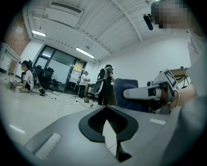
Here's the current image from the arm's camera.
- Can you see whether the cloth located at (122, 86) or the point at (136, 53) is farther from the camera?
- The farther one is the point at (136, 53).
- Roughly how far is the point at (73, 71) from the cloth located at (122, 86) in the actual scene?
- Looks like 3.61 m.
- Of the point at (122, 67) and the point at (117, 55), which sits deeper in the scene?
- My answer is the point at (117, 55).
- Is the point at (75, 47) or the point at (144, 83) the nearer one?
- It looks like the point at (144, 83) is nearer.
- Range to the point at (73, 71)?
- 2.94 m or so.
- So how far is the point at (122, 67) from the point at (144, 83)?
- About 1.08 m.
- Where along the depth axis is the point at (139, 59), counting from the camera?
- I'd say 1.48 m.
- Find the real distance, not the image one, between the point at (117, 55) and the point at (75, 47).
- My estimate is 2.76 m.
